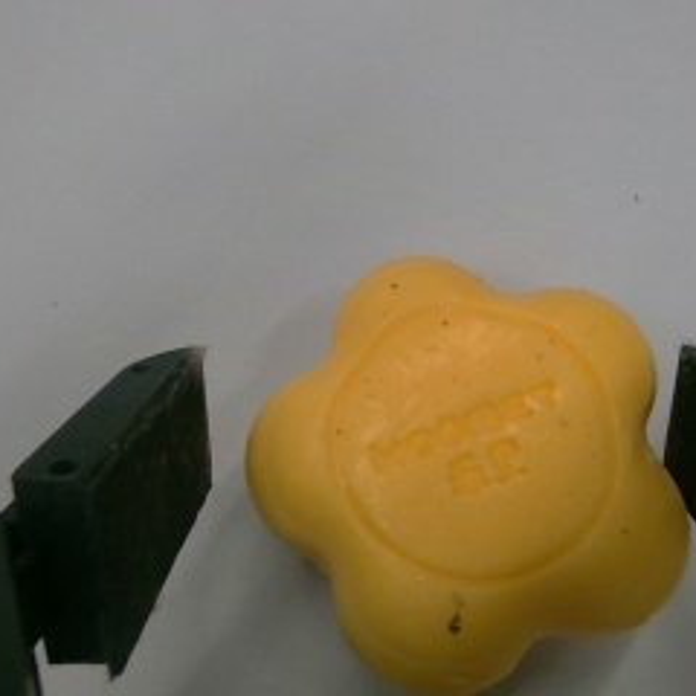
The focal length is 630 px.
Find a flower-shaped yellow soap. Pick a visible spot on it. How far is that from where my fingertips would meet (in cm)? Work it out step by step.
Where the fingertips would meet: at (425, 390), depth ≈ 11.4 cm
Flower-shaped yellow soap: at (459, 474), depth ≈ 8.7 cm
Ahead = object depth − fingertip depth = 8.7 − 11.4 = -2.7 cm
Right of the fingertips ≈ 0.3 cm
Down from the fingertips ≈ 1.0 cm
Total distance = √(ahead² + right² + down²) = √((-2.7)² + 0.3² + 1.0²) = 2.9 cm
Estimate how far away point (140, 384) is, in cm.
8.5
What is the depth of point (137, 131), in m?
0.156
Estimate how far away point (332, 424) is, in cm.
8.9
